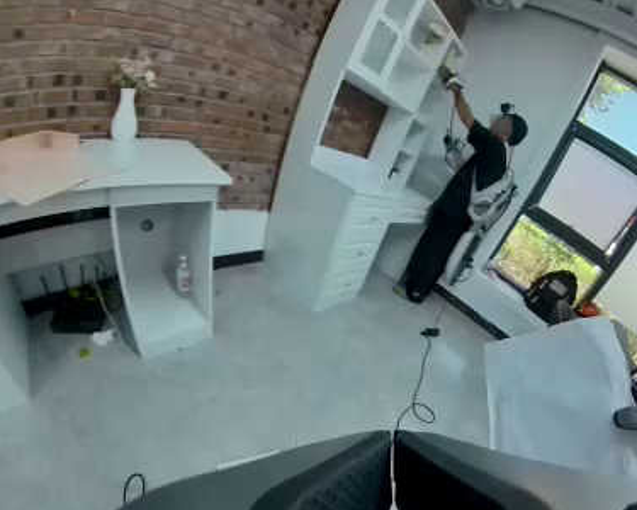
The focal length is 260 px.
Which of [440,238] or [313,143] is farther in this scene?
[440,238]

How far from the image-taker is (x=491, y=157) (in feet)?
4.505

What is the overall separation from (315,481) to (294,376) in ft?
4.086

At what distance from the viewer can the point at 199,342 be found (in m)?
1.240

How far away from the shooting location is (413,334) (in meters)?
1.623

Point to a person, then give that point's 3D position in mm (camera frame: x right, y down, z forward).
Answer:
(469, 203), at (954, -378, 1507)

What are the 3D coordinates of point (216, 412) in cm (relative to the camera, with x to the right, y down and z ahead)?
(-45.5, 61.6, 96.3)

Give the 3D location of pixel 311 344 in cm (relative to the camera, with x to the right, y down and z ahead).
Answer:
(-5.1, 48.1, 137.9)

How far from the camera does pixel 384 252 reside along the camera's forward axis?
2.212m

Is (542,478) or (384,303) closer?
(542,478)

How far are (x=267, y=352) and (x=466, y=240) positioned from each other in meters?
1.473

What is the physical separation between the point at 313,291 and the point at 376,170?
99.0 cm

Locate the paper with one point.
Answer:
[569, 395]

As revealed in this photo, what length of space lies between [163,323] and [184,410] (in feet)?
1.337

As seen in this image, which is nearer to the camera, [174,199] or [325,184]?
[174,199]

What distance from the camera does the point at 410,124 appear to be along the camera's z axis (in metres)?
1.704

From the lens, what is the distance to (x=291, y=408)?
40.85 inches

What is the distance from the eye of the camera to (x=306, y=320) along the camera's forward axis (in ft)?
5.030

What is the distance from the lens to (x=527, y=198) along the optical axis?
1.578 meters
